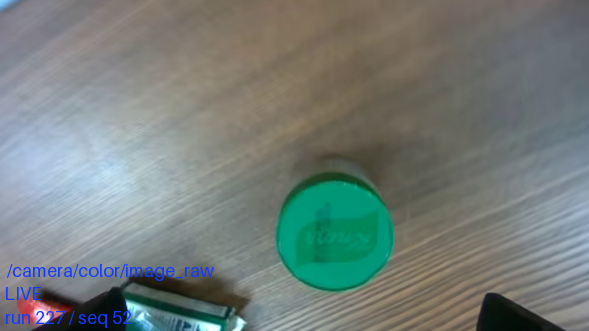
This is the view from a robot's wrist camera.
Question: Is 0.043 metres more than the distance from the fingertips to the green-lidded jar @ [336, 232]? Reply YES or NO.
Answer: NO

